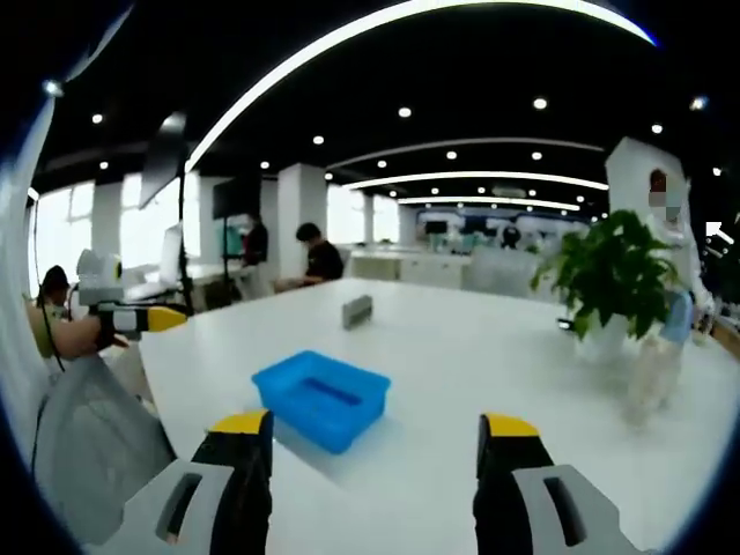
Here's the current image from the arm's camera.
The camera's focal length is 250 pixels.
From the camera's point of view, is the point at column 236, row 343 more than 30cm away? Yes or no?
Yes
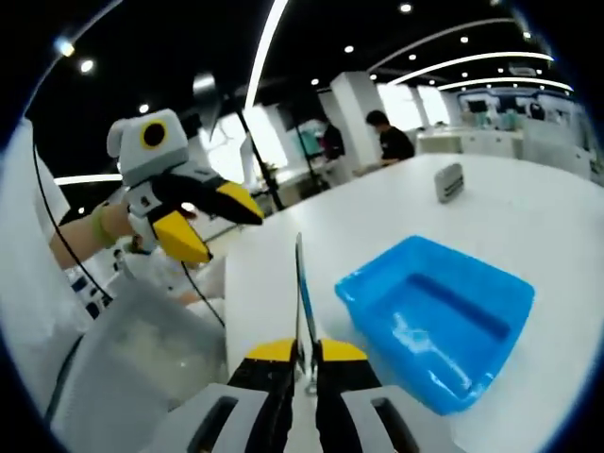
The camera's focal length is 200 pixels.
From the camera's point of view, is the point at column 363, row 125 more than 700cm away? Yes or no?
No
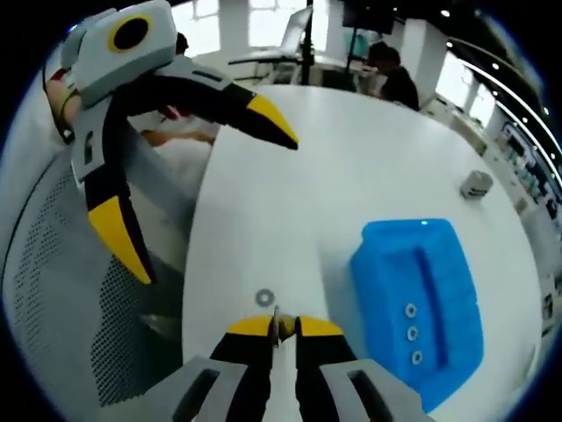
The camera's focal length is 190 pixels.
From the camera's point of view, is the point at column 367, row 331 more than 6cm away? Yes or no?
Yes
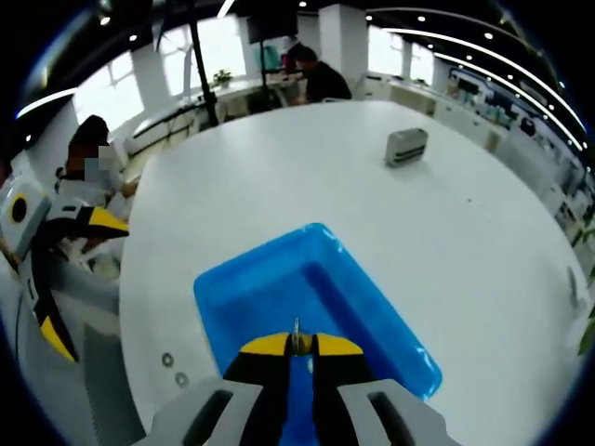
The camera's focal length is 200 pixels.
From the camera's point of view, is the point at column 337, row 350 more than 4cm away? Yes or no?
Yes
